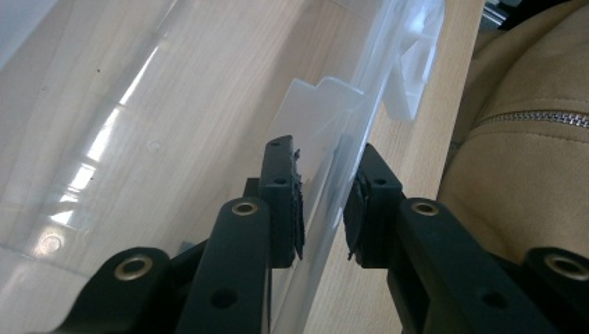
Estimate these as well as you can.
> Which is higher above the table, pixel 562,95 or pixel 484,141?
Pixel 562,95 is higher.
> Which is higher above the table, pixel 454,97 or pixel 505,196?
Pixel 505,196 is higher.
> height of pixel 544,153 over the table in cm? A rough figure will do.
Its height is 5 centimetres.
